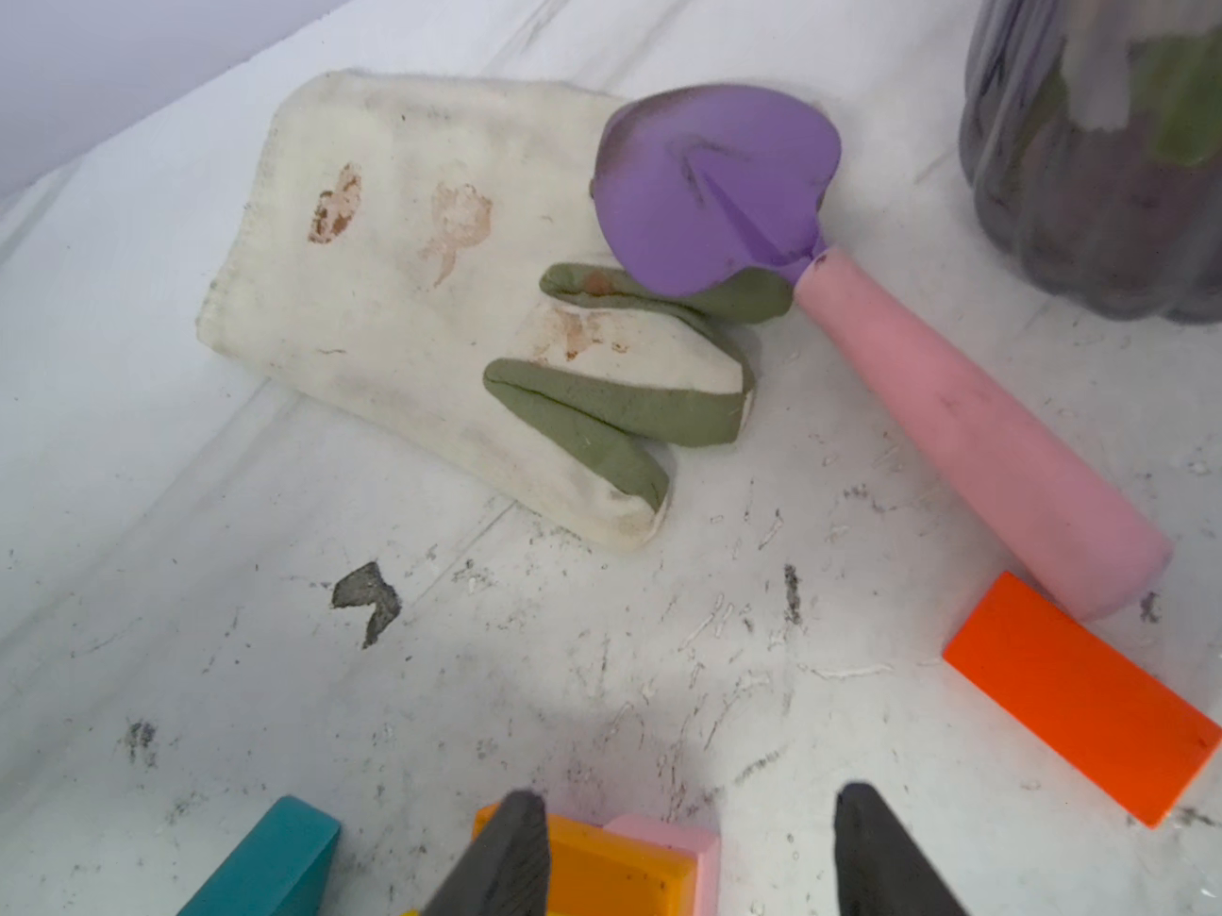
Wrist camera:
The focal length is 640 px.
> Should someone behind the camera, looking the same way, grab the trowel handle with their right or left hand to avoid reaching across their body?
Right.
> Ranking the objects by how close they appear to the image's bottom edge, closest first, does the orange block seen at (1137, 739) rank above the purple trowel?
Yes.
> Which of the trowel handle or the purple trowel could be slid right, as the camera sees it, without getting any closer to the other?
The trowel handle.
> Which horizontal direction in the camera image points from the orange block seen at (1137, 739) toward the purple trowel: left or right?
Left.
